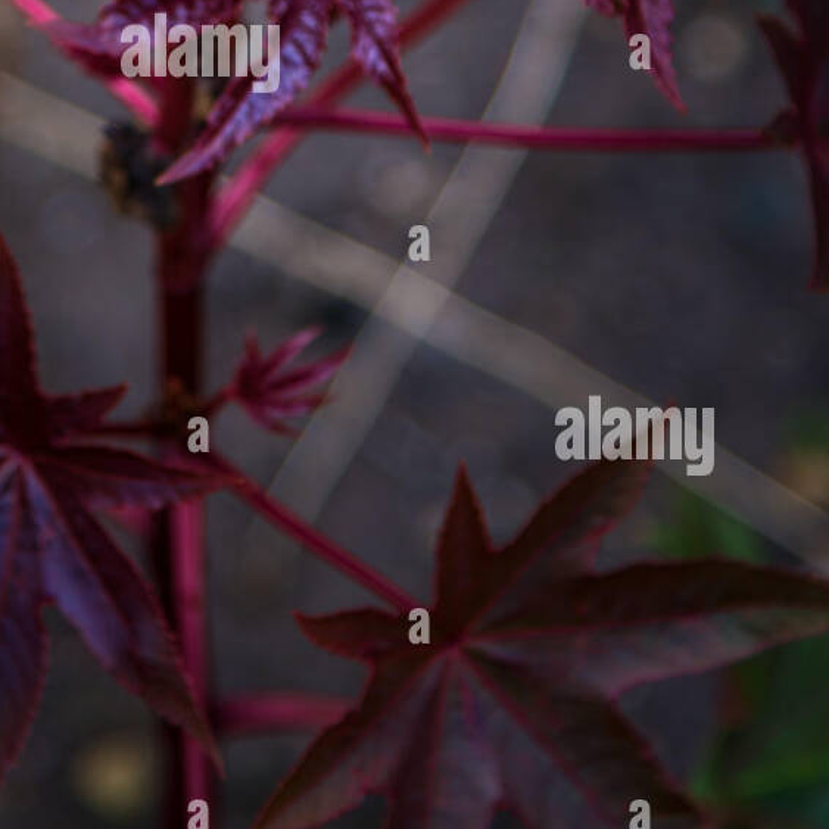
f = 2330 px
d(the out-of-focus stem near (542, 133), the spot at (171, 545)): 4 in.
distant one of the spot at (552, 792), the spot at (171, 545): The spot at (171, 545).
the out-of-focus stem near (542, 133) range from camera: 16 in.
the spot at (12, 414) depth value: 15 in.
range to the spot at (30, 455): 15 in.
